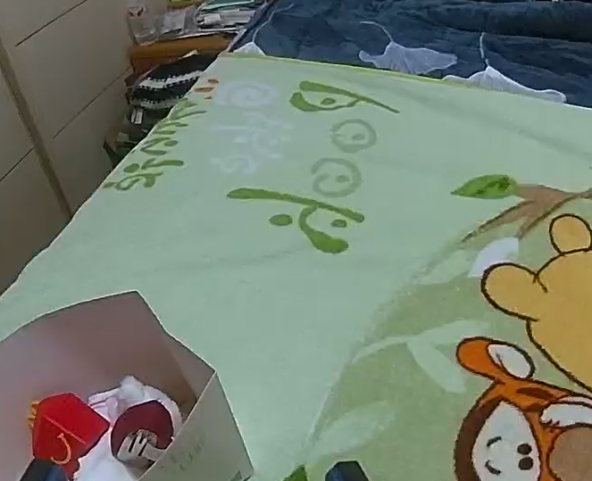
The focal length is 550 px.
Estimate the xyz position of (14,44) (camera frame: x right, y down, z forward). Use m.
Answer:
(-0.692, -0.535, 1.225)

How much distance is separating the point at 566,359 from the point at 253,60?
2.848 feet

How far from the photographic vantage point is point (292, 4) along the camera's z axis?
1398 mm

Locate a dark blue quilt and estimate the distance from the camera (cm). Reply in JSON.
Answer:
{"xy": [517, 54], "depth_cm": 110.4}

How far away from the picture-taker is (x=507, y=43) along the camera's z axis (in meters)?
1.154

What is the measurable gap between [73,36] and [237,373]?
1.297 m

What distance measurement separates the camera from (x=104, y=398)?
0.431m

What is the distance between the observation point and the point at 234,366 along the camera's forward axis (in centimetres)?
54.2

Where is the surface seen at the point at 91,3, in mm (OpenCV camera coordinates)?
(-578, -742, 1478)

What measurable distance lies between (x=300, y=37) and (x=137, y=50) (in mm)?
700

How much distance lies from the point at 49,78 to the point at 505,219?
4.038ft

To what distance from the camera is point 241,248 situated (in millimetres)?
670

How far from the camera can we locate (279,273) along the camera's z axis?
63.7 centimetres

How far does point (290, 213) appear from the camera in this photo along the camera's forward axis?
718mm

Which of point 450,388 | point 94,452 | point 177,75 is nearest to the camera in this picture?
point 94,452

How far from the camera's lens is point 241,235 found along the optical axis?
69.0 centimetres

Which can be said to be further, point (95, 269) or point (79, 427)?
point (95, 269)

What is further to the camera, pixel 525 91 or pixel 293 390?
pixel 525 91
